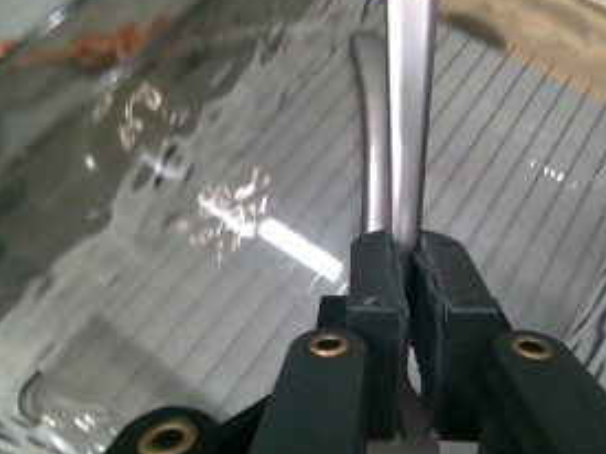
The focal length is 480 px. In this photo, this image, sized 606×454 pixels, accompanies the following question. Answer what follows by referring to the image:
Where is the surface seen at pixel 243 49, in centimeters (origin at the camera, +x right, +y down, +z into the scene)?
(-2.1, -6.3, 17.5)

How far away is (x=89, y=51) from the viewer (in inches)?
5.81

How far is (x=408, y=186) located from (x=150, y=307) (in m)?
0.128

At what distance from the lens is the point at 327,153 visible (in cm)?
20.2

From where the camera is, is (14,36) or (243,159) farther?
(14,36)

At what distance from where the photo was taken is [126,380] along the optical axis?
0.562 feet

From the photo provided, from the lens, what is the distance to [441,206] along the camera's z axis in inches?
7.54

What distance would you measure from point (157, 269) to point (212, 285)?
0.022m

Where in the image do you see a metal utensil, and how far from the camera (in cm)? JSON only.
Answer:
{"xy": [410, 102], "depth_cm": 7.9}

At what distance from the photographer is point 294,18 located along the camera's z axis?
0.618 feet

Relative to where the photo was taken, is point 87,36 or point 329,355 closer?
point 329,355

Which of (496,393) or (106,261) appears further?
(106,261)

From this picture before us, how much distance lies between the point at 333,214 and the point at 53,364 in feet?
0.370

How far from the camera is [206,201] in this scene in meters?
0.196

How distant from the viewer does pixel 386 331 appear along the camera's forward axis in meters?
0.072

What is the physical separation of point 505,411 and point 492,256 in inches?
5.22

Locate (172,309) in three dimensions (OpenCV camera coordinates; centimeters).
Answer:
(-4.7, 3.0, 18.0)

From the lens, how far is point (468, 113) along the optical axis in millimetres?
209
